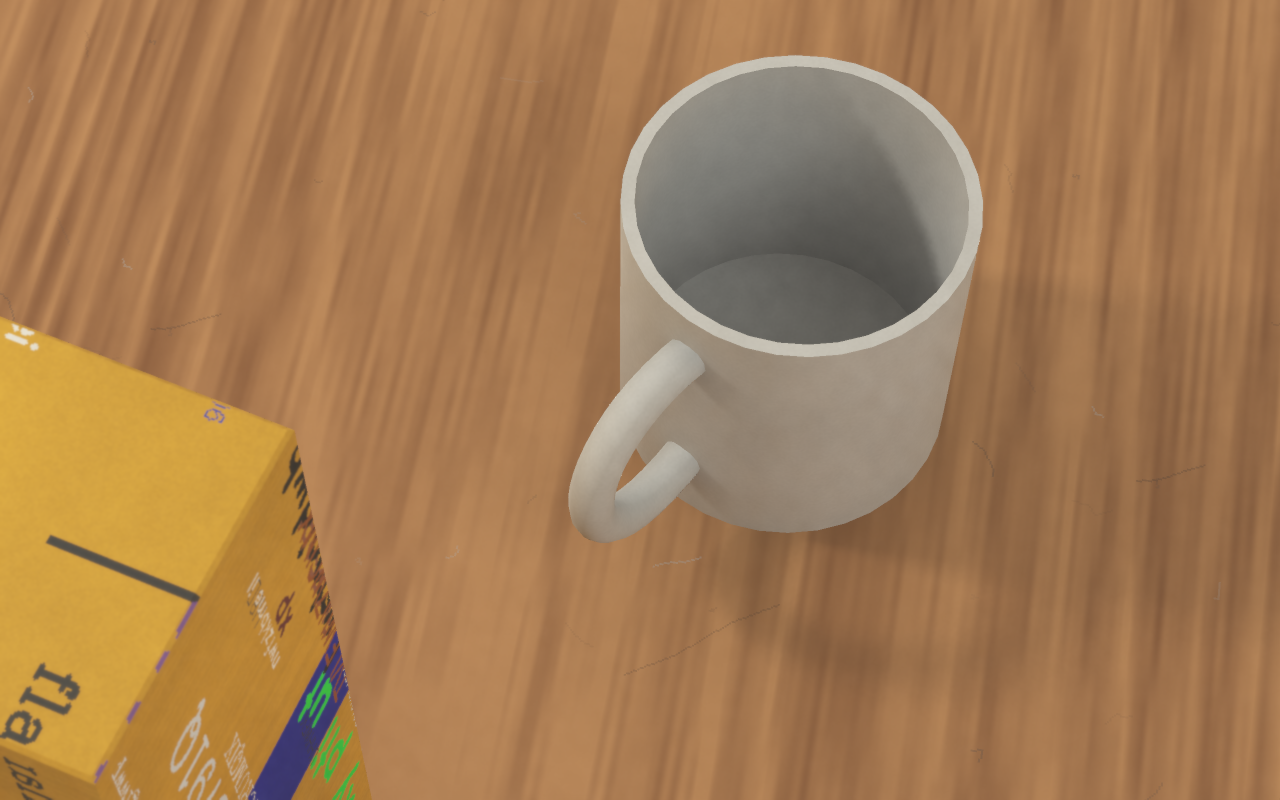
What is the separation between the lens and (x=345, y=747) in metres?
0.517

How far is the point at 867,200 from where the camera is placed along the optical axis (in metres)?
0.639

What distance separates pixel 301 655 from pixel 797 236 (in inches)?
9.15

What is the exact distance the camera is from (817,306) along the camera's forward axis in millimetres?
661

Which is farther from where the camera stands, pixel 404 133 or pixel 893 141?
pixel 404 133

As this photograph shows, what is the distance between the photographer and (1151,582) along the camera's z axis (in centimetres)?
62.9

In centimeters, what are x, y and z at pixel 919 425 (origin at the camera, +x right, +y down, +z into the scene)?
(6.3, 0.6, 61.7)

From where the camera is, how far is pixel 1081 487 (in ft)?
2.105

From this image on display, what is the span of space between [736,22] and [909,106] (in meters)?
0.120

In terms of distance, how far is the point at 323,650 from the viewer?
1.571 feet

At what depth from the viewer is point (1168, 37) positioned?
2.321ft

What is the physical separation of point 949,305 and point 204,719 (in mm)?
212

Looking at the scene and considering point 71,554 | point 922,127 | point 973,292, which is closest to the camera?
point 71,554

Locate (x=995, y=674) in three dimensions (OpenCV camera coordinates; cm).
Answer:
(8.0, 6.2, 61.7)

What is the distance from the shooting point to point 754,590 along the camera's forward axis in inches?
24.71

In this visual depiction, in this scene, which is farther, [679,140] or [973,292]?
[973,292]

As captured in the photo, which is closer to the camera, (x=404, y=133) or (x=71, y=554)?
(x=71, y=554)

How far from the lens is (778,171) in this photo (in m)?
0.638

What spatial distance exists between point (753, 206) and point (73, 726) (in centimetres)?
29.3

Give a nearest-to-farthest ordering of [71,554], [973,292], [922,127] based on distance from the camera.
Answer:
[71,554]
[922,127]
[973,292]

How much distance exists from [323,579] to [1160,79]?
323mm

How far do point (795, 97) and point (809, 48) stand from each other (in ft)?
0.313

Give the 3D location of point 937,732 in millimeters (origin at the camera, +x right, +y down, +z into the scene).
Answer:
(67, 74, 610)
